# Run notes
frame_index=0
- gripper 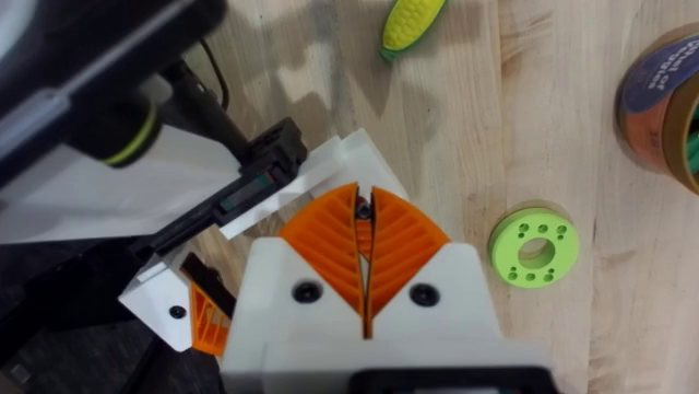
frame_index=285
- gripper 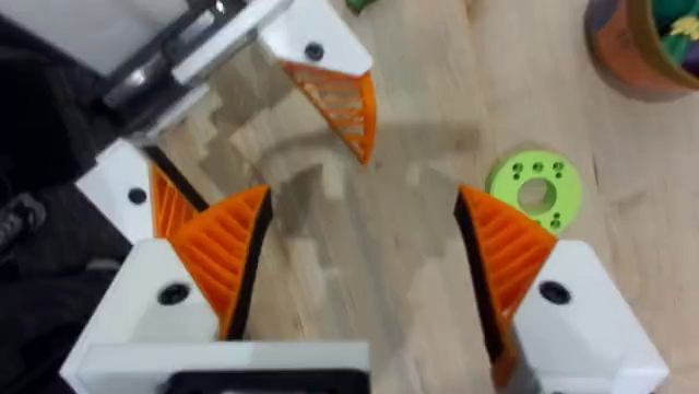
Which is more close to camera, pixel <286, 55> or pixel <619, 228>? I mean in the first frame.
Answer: Pixel <286, 55>.
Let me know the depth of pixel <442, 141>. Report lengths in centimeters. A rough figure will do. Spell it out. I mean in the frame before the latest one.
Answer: Thirty-nine centimetres.
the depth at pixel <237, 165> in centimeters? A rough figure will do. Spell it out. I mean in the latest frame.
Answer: Forty centimetres.
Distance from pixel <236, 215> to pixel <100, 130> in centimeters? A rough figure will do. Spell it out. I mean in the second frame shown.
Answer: One hundred thirty-four centimetres.
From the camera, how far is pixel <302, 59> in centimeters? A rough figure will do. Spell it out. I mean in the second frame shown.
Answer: Twenty-one centimetres.
